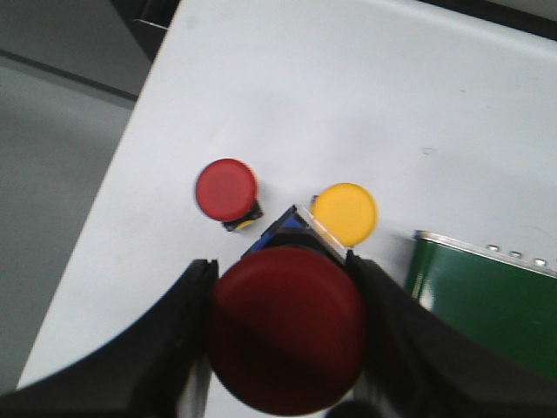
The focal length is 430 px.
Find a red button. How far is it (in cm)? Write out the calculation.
Location: (227, 183)
Edges: (226, 158), (226, 221)
Span in pixels = 221 − 158 = 63 px
Actual span ≈ 3.8 cm
Distance from the camera = focal length × actual span ÷ span in pixels = 430 × 3.8 ÷ 63 = 25.9 cm
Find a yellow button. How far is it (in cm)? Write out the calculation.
Location: (345, 208)
Edges: (326, 190), (370, 233)
Span in pixels = √((370 − 326)² + (233 − 190)²) = 62 px
Actual span ≈ 3.6 cm
Distance from the camera = focal length × actual span ÷ span in pixels = 430 × 3.6 ÷ 62 = 25.0 cm
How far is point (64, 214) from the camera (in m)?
1.155
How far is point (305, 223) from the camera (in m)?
0.179
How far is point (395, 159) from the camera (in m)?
0.333
